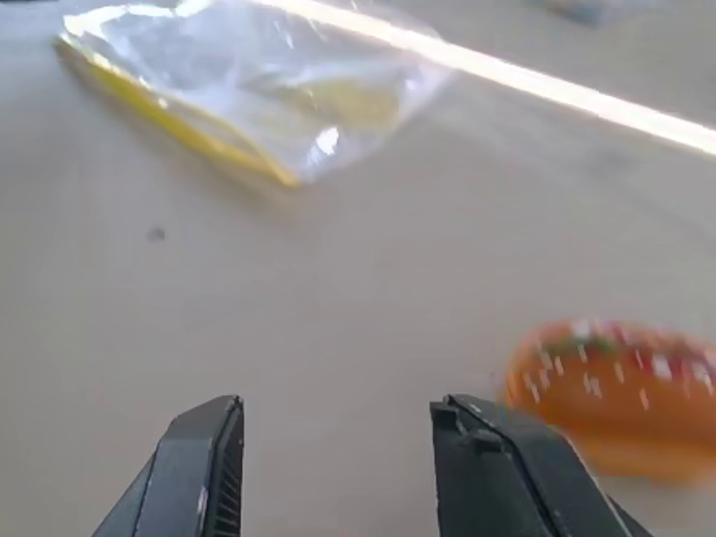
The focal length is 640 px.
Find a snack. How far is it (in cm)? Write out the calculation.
Location: (637, 397)
Edge pixels: (625, 476), (645, 328)
Apparent size = sqrt((645 - 625)^2 + (476 - 328)^2) = 149 px
Real size: about 4.9 cm
Distance from the camera = focal length * real size / apparent size = 640 * 4.9 / 149 = 21.0 cm
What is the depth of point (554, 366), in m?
0.20
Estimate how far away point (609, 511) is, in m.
0.07
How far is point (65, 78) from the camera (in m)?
0.37
